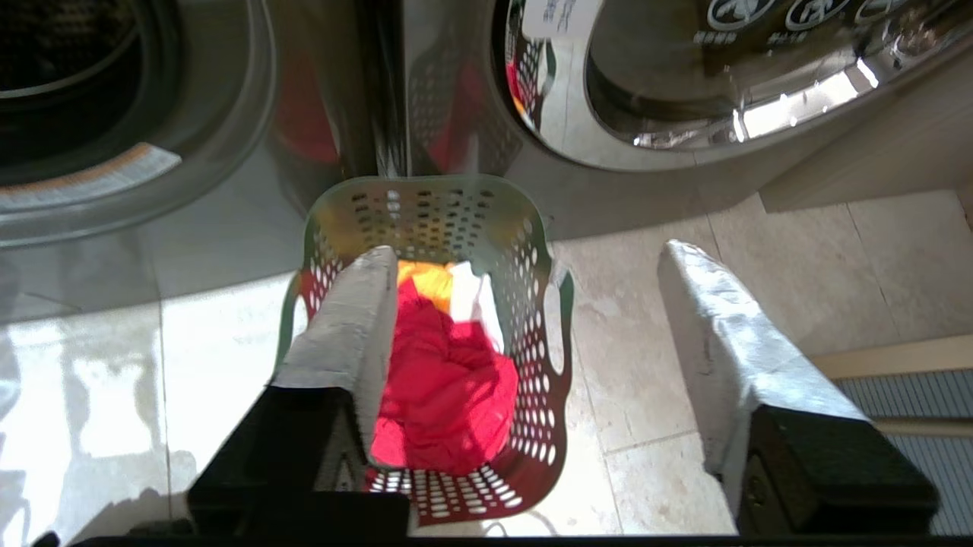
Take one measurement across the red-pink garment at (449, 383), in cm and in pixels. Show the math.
True size ≈ 21.3 cm
Opposite edges: (435, 470), (460, 323)
Size in the image = √((460 - 435)² + (470 - 323)²) = 149 px
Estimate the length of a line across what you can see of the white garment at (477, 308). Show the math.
True size ≈ 7.6 cm
Opposite edges: (450, 315), (495, 305)
Size in the image = √((495 - 450)² + (315 - 305)²) = 46 px
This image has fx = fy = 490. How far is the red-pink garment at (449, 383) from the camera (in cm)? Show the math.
Depth = focal length · true size / size in the image = 490 · 21.3 / 149 = 70.0 cm
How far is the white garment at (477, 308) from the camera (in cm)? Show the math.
Depth = focal length · true size / size in the image = 490 · 7.6 / 46 = 81.0 cm
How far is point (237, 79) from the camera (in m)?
0.436
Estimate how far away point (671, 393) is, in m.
0.890
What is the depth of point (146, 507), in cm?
72.6
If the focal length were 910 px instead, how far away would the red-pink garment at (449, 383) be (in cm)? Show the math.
Depth = focal length · true size / size in the image = 910 · 21.3 / 149 = 130.1 cm
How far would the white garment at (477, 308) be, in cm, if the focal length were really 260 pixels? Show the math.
Depth = focal length · true size / size in the image = 260 · 7.6 / 46 = 43.0 cm
